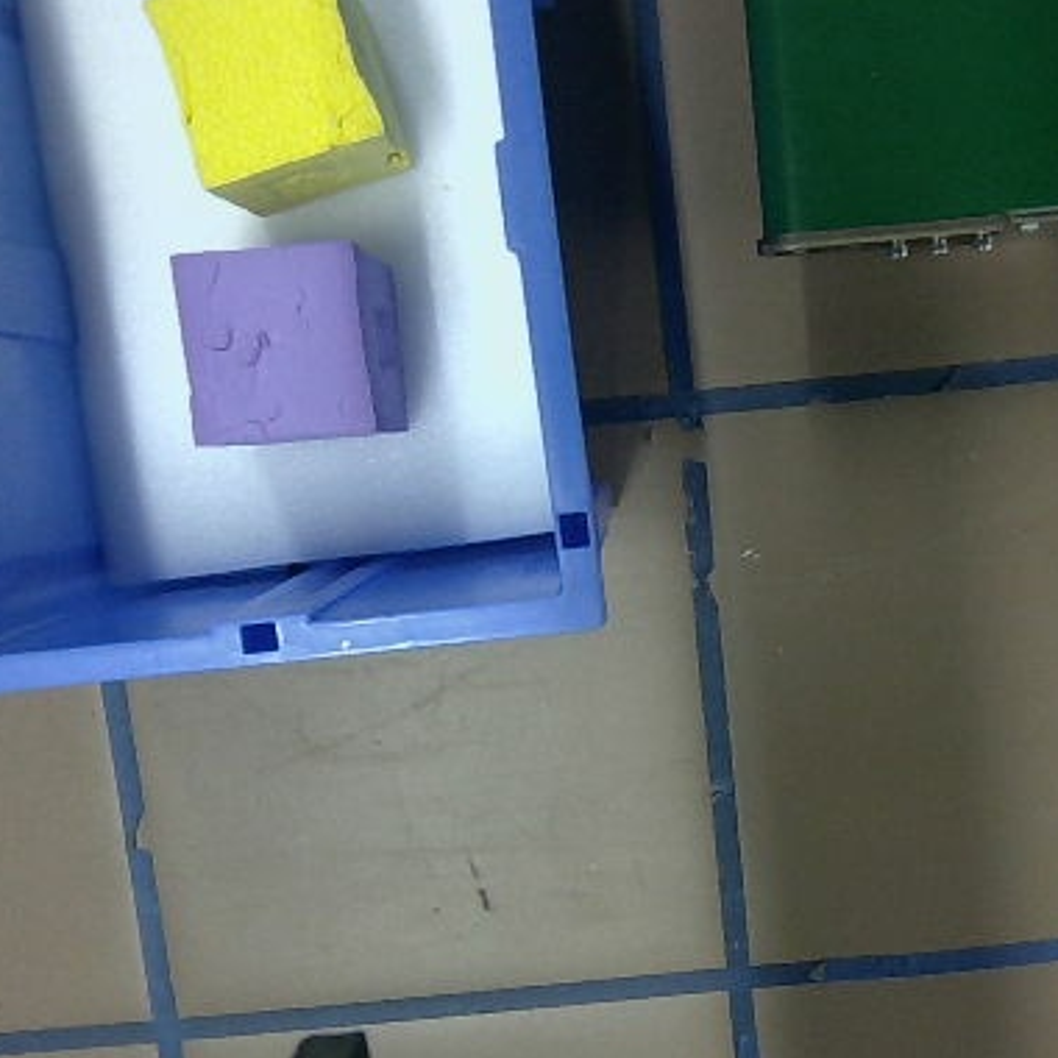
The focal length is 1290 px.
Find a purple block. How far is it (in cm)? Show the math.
Location: (293, 343)
Edges: (281, 245), (298, 437)
Span in the image = √((298 − 281)² + (437 − 245)²) = 193 px
Physical span ≈ 5.9 cm
Depth = focal length × physical span / span in the image = 1290 × 5.9 / 193 = 39.4 cm
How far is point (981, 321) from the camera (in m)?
0.496
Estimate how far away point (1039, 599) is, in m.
0.512
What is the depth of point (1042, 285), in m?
0.494
